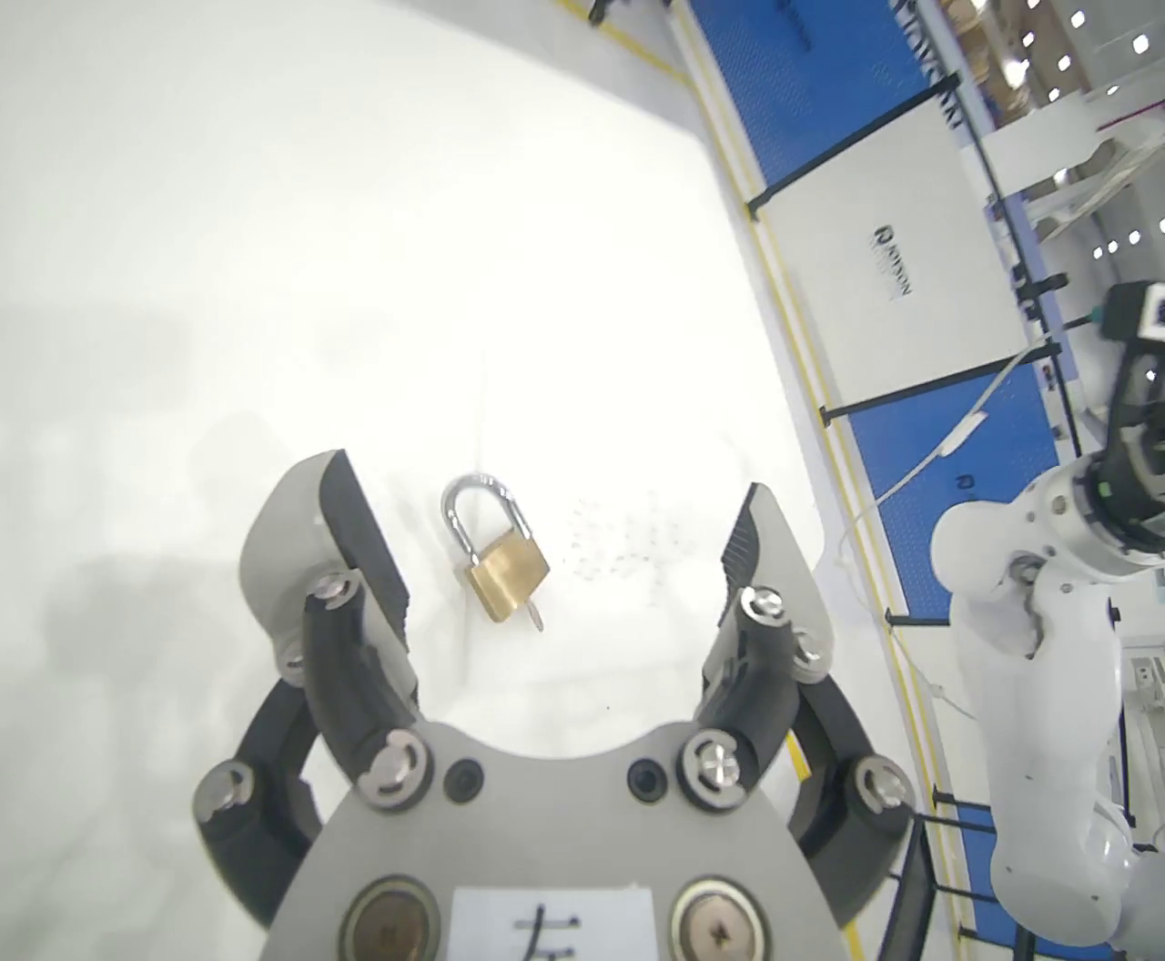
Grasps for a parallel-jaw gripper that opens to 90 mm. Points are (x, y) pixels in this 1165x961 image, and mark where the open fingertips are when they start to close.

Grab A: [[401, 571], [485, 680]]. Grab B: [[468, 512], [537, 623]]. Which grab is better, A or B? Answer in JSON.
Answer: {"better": "B", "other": "misses"}

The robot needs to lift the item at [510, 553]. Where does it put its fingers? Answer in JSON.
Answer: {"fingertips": [[471, 515], [538, 618]]}

